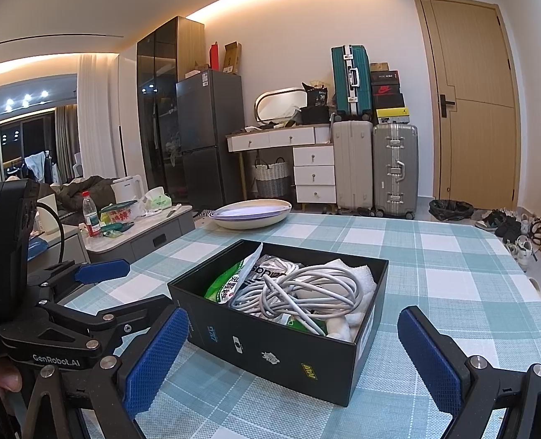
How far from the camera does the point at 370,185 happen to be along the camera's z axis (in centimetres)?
185.5

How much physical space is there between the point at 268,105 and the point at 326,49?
2.753ft

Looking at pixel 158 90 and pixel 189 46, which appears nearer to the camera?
pixel 189 46

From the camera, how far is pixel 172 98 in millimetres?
2509

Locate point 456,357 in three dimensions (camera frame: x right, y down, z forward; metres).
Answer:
(0.057, 0.042, 0.055)

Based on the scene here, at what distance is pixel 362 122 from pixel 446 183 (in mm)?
1028

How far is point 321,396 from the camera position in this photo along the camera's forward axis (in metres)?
0.158

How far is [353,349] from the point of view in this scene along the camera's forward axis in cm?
13.0

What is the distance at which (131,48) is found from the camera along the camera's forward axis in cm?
255.0

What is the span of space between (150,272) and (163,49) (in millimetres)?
3044

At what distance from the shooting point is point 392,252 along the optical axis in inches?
15.35

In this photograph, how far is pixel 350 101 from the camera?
174.5 centimetres

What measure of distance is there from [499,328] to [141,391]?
12.49 inches

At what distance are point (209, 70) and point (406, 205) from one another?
213.2 cm

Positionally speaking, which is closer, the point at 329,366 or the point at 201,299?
the point at 329,366

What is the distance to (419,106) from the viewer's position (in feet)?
6.037

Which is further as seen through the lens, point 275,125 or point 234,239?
point 275,125

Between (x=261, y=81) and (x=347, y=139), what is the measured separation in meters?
1.257

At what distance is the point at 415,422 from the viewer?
0.388 ft

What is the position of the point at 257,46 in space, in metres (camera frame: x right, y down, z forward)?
(-0.181, -1.883, 2.302)

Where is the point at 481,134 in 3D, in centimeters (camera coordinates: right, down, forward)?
(186.5, -82.7, 162.1)

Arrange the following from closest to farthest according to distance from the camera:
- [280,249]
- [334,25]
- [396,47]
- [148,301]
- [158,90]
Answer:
1. [148,301]
2. [280,249]
3. [396,47]
4. [334,25]
5. [158,90]

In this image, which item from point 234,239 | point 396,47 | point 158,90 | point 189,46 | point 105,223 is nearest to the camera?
point 234,239
